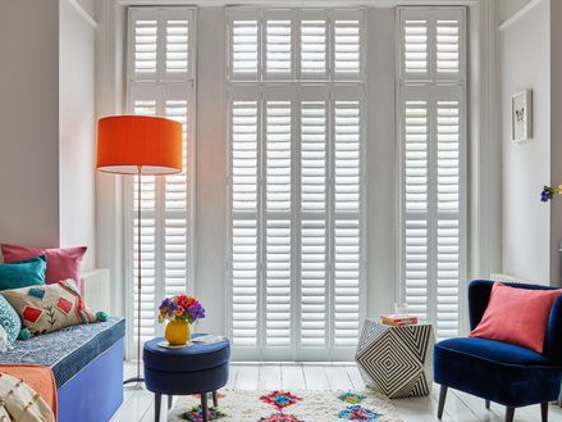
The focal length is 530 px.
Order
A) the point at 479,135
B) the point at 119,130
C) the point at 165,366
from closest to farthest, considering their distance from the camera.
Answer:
the point at 165,366, the point at 119,130, the point at 479,135

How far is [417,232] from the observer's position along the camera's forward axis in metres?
4.04

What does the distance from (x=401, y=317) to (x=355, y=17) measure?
228 cm

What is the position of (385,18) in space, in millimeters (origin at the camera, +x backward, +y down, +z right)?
(-4090, -1485, 812)

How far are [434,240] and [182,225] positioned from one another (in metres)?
1.92

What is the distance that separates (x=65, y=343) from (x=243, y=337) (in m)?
1.72

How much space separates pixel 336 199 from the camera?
13.2 feet

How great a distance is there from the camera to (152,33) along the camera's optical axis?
13.3ft

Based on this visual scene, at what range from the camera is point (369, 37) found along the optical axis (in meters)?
4.08

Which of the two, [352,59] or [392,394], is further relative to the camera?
[352,59]

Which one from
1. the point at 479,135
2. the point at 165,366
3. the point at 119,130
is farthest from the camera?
the point at 479,135

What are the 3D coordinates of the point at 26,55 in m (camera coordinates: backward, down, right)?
(-3.43, -1.00, -1.64)

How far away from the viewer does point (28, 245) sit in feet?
11.2

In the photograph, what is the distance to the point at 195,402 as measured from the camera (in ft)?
10.6

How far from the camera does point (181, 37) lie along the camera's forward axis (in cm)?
407

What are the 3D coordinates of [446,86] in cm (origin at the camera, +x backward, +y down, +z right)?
(-406, -95, 127)

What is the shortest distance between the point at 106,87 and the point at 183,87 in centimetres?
57

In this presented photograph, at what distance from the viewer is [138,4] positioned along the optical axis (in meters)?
4.05

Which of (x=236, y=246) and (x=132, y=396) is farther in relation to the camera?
(x=236, y=246)

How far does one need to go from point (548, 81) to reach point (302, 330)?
2.41 metres

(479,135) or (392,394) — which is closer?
(392,394)

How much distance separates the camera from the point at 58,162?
3.41 metres

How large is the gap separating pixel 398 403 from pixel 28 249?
2.42 meters
